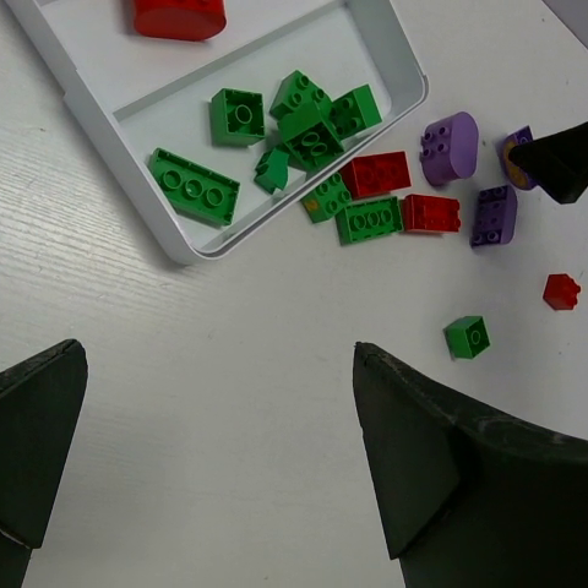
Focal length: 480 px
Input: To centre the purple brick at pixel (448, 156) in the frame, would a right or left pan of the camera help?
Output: right
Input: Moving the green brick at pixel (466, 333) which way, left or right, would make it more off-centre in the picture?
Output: right
